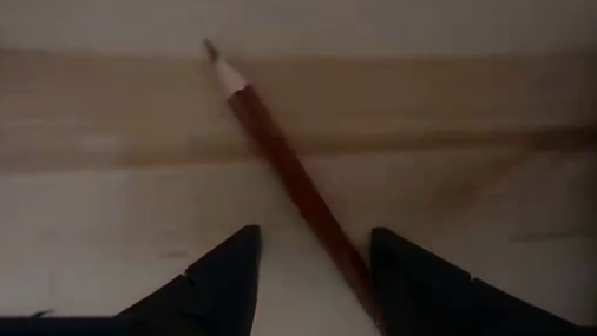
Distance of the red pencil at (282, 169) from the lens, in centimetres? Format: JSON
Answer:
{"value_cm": 10.0}
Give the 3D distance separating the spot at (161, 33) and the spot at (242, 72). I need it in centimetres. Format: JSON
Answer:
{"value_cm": 2.1}
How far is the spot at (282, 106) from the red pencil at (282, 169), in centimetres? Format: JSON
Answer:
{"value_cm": 1.6}
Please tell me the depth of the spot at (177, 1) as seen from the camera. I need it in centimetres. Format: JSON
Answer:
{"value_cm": 9.0}
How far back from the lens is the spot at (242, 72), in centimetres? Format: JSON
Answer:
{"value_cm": 9.4}
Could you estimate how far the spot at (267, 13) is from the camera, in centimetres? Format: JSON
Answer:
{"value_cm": 9.1}
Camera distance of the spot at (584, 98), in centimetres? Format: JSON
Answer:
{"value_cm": 9.8}
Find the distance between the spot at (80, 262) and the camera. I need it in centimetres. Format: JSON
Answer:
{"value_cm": 10.5}
